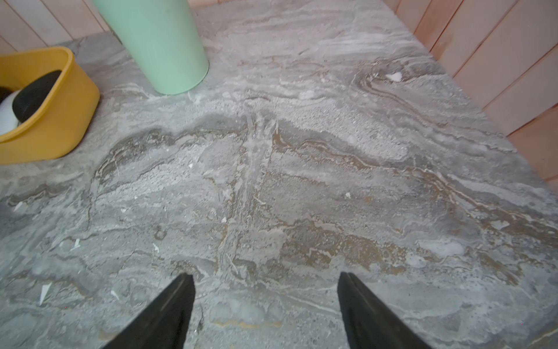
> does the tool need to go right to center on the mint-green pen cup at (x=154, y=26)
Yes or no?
no
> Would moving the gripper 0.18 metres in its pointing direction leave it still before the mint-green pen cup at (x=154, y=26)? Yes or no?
yes
